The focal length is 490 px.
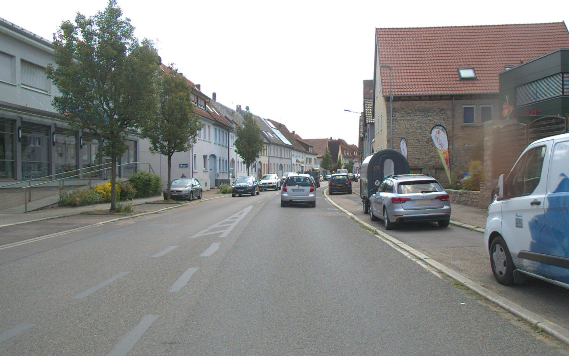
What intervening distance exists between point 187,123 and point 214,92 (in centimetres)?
4595

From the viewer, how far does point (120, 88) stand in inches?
874

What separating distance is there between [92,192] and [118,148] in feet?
15.5

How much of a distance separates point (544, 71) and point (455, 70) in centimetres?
1096

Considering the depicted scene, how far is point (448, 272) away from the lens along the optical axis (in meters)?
7.89

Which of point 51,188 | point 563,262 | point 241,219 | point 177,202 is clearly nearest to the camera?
point 563,262

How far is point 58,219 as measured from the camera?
18877 mm

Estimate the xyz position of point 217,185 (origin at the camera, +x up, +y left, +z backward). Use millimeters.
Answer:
(-731, 7157, -52401)

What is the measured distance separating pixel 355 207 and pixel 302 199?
317 cm

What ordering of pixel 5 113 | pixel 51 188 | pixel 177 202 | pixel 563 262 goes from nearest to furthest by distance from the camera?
pixel 563 262 → pixel 5 113 → pixel 51 188 → pixel 177 202

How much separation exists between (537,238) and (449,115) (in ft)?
107

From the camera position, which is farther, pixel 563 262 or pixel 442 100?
pixel 442 100

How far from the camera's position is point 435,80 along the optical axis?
1464 inches

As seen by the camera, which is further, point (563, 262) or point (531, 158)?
point (531, 158)

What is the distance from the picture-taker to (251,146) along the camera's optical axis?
5374cm

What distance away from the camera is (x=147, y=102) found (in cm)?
2269

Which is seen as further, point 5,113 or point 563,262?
point 5,113

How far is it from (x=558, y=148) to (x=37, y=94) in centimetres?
2568

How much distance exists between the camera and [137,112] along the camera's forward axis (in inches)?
852

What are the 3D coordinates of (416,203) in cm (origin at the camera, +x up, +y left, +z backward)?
(-65, -356, -1316)

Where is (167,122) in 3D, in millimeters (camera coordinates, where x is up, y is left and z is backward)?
(3005, 6649, -27918)

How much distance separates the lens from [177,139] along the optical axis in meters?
28.5

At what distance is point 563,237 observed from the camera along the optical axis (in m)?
5.43
